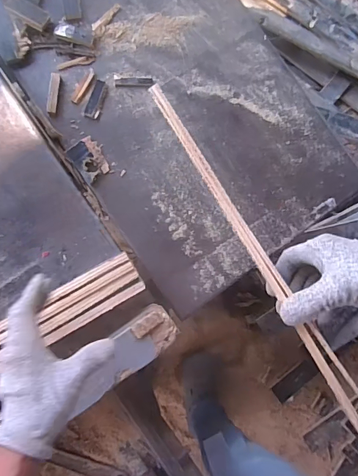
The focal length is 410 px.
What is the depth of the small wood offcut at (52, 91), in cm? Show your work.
Edge pixels: (56, 72), (50, 115)
Physical size ≈ 6.6 cm
Size in the image = √((56 - 50)² + (115 - 72)²) = 43 px
Distance = focal length · physical size / size in the image = 410 · 6.6 / 43 = 62.9 cm
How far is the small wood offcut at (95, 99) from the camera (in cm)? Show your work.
Edge pixels: (103, 81), (89, 118)
Physical size ≈ 6.4 cm
Size in the image = √((103 - 89)² + (118 - 81)²) = 40 px
Distance = focal length · physical size / size in the image = 410 · 6.4 / 40 = 65.6 cm
